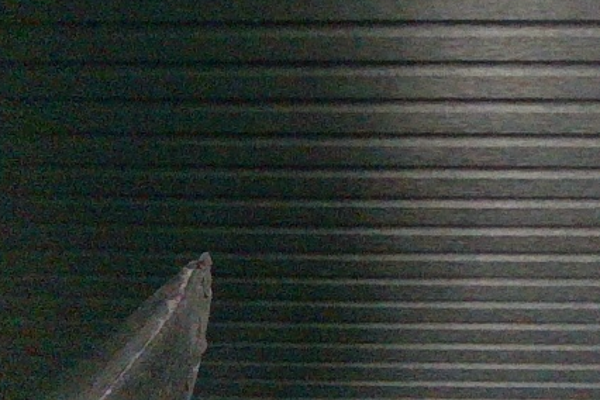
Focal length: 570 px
Relative to the camera, the checkout @ x=388, y=51 sits at a depth of 31.6 centimetres.
Relative to my fingers, the checkout @ x=388, y=51 is on my left.
